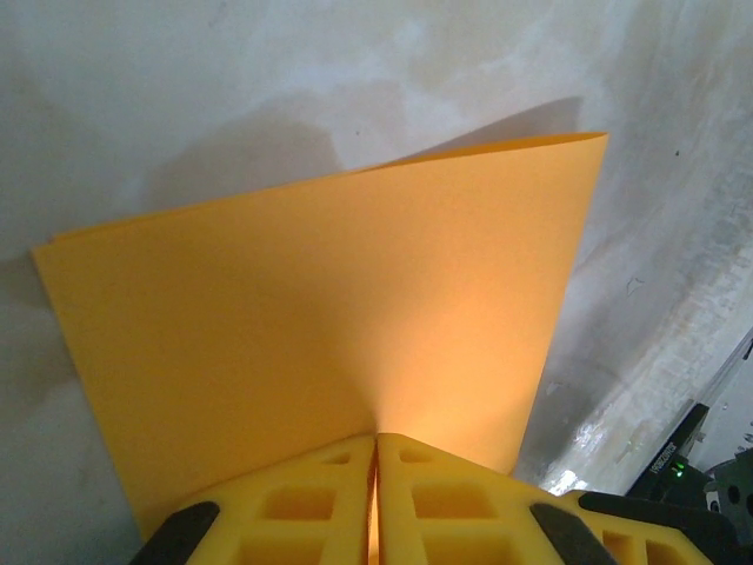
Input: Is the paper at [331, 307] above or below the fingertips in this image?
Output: Above.
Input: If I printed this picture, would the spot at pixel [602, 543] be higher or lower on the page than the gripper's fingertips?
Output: Lower.
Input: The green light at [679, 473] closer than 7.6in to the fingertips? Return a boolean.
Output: False
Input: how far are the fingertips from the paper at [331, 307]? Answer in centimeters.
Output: 4.1cm.
